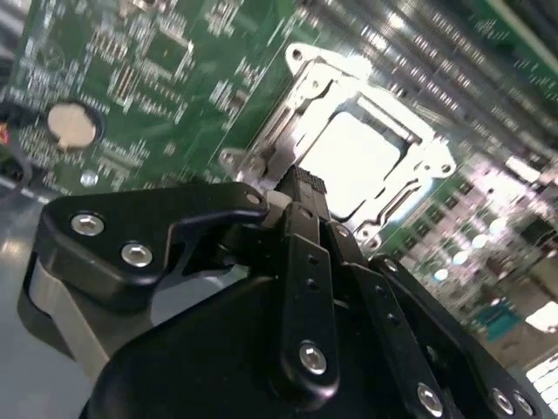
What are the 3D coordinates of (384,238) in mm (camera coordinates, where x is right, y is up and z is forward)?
(62, -18, 198)

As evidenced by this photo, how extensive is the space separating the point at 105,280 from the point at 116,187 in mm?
121

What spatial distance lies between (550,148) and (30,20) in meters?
0.239

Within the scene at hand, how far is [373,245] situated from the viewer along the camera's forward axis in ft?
0.658

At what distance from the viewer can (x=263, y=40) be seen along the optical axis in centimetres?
14.5

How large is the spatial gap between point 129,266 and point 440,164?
0.518ft

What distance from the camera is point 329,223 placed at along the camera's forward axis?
0.134 m

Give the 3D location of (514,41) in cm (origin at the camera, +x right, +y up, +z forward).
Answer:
(8.8, 6.1, 12.6)

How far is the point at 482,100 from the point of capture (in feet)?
0.523

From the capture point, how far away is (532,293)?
0.200 m

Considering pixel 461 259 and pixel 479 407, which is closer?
pixel 479 407

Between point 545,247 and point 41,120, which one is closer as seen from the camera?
point 41,120

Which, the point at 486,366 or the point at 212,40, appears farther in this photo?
the point at 212,40

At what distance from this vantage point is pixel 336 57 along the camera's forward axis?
148 millimetres

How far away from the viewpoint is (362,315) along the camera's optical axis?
8.8cm

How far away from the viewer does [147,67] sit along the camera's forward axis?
0.148 m

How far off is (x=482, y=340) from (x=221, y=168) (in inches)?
8.33
